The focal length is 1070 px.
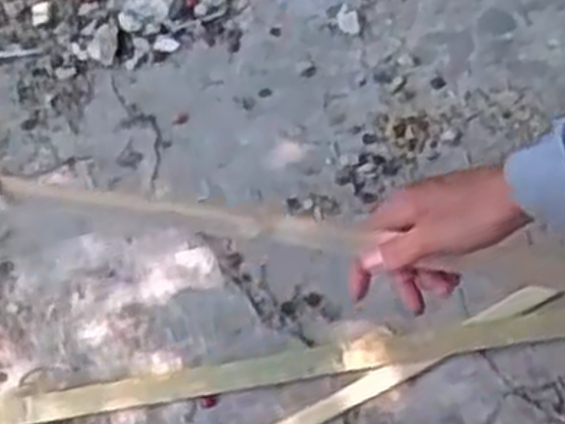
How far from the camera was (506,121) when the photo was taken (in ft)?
4.175

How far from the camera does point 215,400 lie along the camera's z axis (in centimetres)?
108.6

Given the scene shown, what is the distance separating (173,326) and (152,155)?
254mm

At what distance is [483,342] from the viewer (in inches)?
42.75

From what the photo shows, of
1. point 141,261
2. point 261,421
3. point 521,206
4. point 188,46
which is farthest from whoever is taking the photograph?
point 188,46

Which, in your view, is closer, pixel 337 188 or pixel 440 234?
pixel 440 234

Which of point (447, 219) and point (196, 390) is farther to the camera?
point (196, 390)

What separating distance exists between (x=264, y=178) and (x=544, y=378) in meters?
0.404

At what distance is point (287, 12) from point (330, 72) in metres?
0.134

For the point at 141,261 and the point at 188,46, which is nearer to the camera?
the point at 141,261

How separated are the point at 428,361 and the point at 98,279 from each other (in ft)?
1.254

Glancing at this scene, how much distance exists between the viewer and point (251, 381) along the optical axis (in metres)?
1.085

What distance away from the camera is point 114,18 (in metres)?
1.447

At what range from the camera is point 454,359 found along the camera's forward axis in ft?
3.543

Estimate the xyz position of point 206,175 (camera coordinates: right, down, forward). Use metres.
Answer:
(-0.091, -0.044, 1.280)

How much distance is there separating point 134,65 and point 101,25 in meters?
0.081

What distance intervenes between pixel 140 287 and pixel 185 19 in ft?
1.416

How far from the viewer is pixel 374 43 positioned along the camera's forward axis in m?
1.386

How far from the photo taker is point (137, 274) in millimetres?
1200

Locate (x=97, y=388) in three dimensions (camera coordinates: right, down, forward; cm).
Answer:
(-19.2, 18.3, 110.5)

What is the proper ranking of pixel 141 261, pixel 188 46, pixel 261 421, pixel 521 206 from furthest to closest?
pixel 188 46
pixel 141 261
pixel 261 421
pixel 521 206

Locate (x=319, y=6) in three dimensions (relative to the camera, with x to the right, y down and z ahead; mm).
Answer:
(49, -277, 1440)

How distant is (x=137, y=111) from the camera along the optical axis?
1.369 metres
